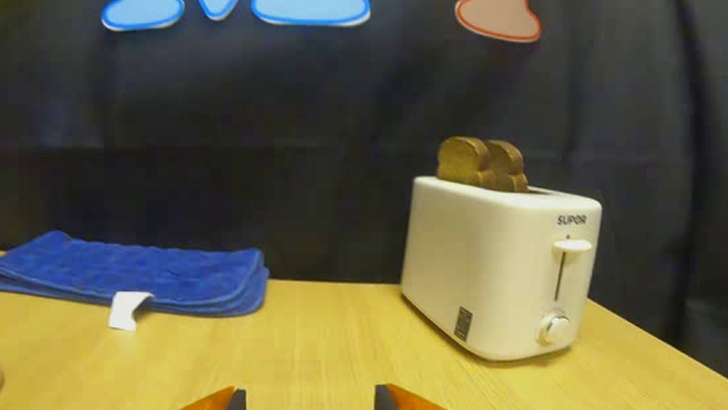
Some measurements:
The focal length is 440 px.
Could you check if the folded blue cloth located at column 124, row 273 is closer to the camera than 200 mm? (yes/no)

No

I want to know how far the spot at pixel column 233, row 308 is from the camera. Answer in millimeters. Use a full sentence.

The depth of the spot at pixel column 233, row 308 is 408 mm.

Give me the range from the camera to the white toaster located at column 502, row 266. Answer in millimeters. Use a full sentence.

The z-distance from the camera to the white toaster located at column 502, row 266 is 333 mm.

For this image, determine the depth of the spot at pixel column 161, row 292. Answer in millimeters. Use a full sentence.

The distance from the camera to the spot at pixel column 161, row 292 is 395 mm.

What's the as-the-crow-flies distance from the spot at pixel column 136, row 129 to the white toaster located at column 502, row 266 (millimeters)? Use a full sentence.

A straight line from the spot at pixel column 136, row 129 to the white toaster located at column 502, row 266 would be 471 mm long.

Tell me by how much the spot at pixel column 611, row 234 is farther from the camera than the spot at pixel column 455, row 189. Answer in millimeters. Use a full sentence.

The depth offset of the spot at pixel column 611, row 234 relative to the spot at pixel column 455, row 189 is 164 mm.

Estimate the real-world distance between the spot at pixel column 611, row 234 and the spot at pixel column 161, row 292. Answer in millimeters. Use a full sentence.

A straight line from the spot at pixel column 611, row 234 to the spot at pixel column 161, row 292 would be 620 mm long.

